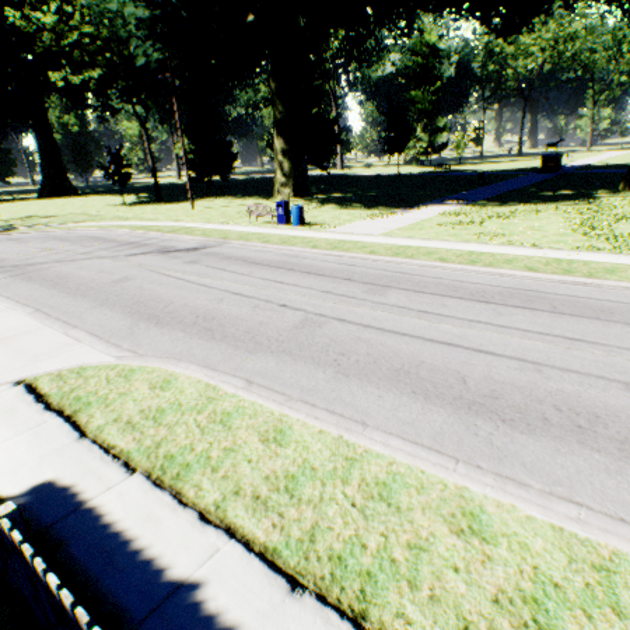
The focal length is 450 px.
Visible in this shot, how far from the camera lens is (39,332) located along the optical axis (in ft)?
35.2

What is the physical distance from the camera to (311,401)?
7.05 m

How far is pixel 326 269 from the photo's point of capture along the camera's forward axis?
47.9ft

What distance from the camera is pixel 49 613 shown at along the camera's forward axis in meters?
3.29

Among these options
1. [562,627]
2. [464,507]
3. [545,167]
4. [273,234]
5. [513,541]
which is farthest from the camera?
[545,167]

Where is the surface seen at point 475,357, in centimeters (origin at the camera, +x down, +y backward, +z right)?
(76, -800, 289)

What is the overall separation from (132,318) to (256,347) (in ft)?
13.2

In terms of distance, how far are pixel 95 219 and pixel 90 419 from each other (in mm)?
28118

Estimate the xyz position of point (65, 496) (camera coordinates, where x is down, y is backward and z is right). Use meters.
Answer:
(2.10, -5.27, -2.89)

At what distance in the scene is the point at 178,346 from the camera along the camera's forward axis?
9381mm

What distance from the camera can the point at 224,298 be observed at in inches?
483

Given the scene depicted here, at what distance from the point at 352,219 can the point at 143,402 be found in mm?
19077

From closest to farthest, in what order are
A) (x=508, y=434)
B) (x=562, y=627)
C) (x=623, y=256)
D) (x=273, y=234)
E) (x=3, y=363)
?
(x=562, y=627) < (x=508, y=434) < (x=3, y=363) < (x=623, y=256) < (x=273, y=234)

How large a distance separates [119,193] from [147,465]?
56757 millimetres

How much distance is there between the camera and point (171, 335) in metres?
10.0

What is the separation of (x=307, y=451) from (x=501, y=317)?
6.05m

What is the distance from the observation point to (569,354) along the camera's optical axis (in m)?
7.84

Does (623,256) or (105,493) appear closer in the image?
(105,493)

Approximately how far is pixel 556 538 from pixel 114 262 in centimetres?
1741

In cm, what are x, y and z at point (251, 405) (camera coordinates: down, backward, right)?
(137, -684, -96)

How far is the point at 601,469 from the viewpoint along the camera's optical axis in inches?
202

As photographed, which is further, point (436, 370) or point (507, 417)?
point (436, 370)

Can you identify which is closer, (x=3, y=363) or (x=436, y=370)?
(x=436, y=370)
